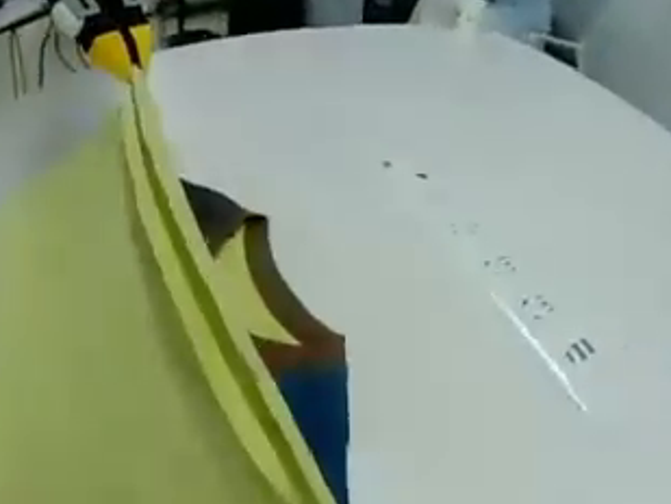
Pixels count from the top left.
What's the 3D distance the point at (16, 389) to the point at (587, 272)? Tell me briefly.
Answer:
About 404 mm.
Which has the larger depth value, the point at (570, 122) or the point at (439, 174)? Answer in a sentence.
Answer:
The farther one is the point at (570, 122).
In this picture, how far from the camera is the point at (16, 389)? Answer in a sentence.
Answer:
It's roughly 213 mm from the lens.
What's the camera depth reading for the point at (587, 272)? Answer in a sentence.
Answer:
The point at (587, 272) sits about 323 mm away.
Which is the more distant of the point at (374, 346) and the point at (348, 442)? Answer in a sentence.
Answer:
It's the point at (374, 346).
